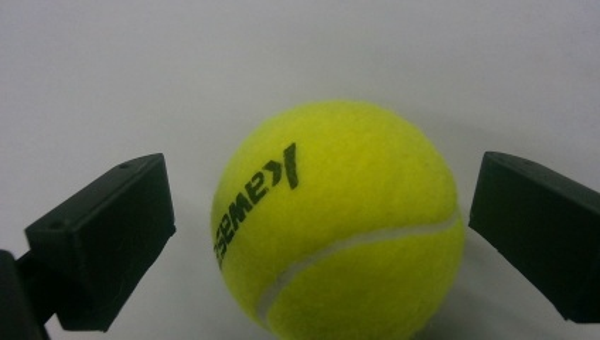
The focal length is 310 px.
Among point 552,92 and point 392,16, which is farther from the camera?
point 392,16

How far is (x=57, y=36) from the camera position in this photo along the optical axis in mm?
171

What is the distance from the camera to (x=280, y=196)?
0.196 feet

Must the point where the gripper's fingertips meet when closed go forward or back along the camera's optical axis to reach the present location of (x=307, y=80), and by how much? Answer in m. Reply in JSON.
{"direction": "forward", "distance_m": 0.028}

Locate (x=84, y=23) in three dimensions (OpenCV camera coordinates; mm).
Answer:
(-120, -82, 171)

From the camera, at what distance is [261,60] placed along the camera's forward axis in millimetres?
147

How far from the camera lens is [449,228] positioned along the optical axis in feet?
0.211

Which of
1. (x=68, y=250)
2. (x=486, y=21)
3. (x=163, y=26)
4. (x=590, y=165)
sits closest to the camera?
(x=68, y=250)

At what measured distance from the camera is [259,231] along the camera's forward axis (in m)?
0.061

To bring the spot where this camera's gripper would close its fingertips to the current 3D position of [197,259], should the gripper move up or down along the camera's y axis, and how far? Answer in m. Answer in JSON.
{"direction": "down", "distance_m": 0.030}

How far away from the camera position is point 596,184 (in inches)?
4.36

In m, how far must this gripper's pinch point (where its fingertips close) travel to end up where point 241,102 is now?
0.060

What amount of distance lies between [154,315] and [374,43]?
0.148 m

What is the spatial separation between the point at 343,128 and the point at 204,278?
0.090 m

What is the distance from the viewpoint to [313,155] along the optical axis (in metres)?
0.061

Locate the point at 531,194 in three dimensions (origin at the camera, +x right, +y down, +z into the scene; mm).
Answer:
(53, 6, 69)

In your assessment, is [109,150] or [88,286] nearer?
[88,286]

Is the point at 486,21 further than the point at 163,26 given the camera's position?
No

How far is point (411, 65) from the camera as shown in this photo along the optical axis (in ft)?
0.443

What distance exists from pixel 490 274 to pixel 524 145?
52 mm

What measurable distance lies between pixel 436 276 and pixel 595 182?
96mm

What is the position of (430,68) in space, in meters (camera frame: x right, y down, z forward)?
(0.057, -0.044, 0.133)

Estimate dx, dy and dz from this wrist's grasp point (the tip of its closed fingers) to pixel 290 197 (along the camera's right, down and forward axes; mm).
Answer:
(-10, -1, -53)

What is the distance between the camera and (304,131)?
0.215ft

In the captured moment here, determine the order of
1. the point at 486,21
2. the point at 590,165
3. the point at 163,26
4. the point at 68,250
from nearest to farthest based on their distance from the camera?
the point at 68,250 → the point at 590,165 → the point at 486,21 → the point at 163,26

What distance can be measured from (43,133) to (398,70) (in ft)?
0.573
